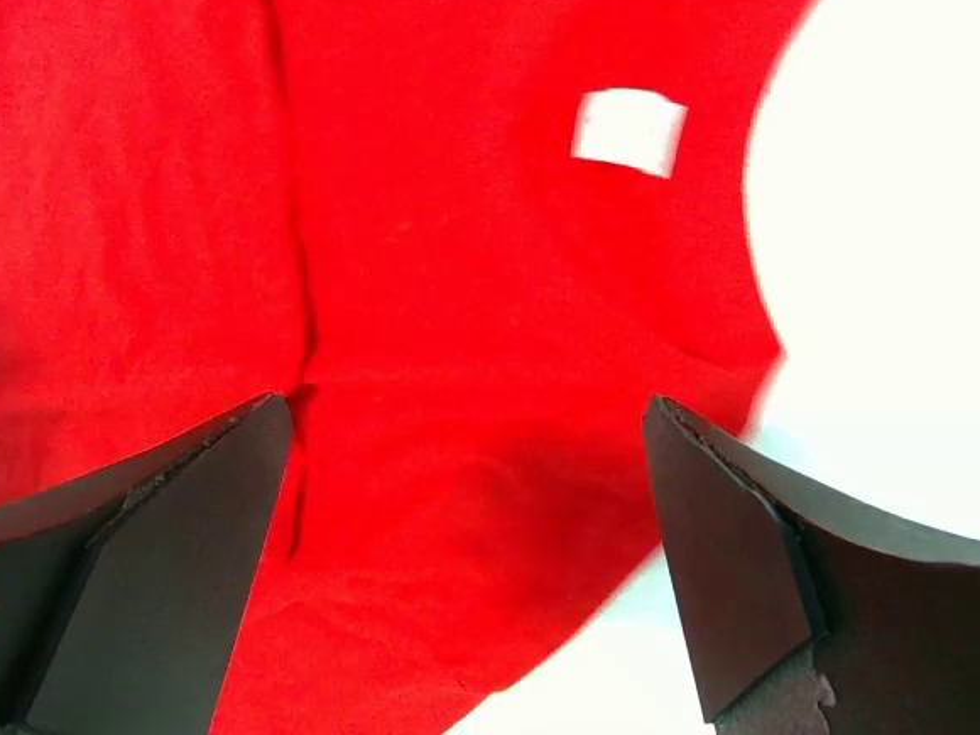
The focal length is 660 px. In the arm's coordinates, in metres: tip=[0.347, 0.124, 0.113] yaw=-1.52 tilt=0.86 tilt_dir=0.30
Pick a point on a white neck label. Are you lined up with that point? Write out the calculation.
White neck label: at (629, 130)
Going straight down, the gripper lands at: (551, 368)
Error right in the picture ≈ 0.027 m
Error up in the picture ≈ 0.085 m
Picture right, in the arm's axes = (cos(yaw), sin(yaw)) = (cos(-1.52), sin(-1.52)) = (0.051, -0.999)
Picture up, in the arm's axes = (-sin(yaw), cos(yaw)) = (0.999, 0.051)
Move = error right × picture right + error up × picture up = 0.027 × (0.051, -0.999) + 0.085 × (0.999, 0.051) = (0.086, -0.023) m
Target = tip + move = (0.347, 0.124) + (0.086, -0.023) = (0.433, 0.101) m
Length of the move = √(0.086² + (-0.023)²) = 0.089 m
Lined up (within 0.02 m)? 0.089 ≥ 0.02, so no
